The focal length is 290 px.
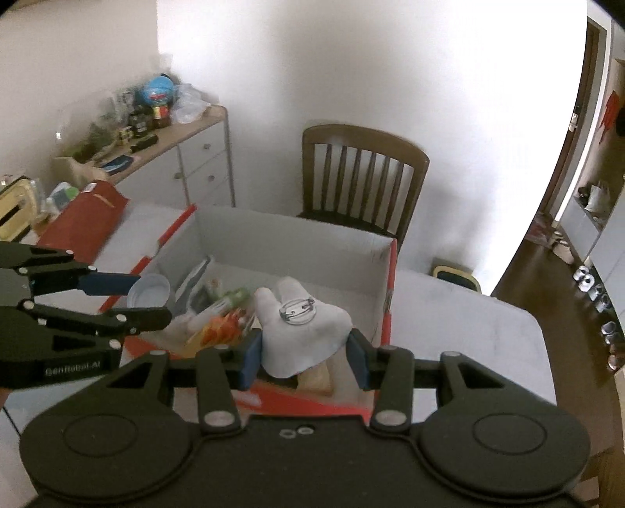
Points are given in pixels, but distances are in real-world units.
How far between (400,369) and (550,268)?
2476 millimetres

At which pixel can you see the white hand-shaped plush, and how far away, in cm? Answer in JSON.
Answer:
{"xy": [303, 326], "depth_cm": 13.5}

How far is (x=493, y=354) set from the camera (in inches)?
13.35

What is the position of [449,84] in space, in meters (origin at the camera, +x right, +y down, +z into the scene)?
(0.461, -0.588, 0.719)

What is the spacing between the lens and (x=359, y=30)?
694 millimetres

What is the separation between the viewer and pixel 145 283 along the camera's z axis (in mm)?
206

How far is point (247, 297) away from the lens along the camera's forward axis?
37.7 cm

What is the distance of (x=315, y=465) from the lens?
1.72 inches

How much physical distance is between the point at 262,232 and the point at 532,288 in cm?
196.0

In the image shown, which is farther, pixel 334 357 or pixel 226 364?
pixel 334 357

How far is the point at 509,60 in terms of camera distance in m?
0.570

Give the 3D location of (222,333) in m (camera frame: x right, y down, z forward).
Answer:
(-0.086, 0.068, 0.284)

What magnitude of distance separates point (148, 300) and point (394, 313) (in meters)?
0.314

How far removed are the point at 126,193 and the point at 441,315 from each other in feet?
2.618

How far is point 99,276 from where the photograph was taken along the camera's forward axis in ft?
0.580

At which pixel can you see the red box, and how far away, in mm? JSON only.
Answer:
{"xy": [385, 309], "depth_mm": 270}

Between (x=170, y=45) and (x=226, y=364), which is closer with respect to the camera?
(x=226, y=364)

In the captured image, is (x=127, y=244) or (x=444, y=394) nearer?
(x=444, y=394)

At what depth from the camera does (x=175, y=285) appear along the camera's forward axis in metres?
0.375
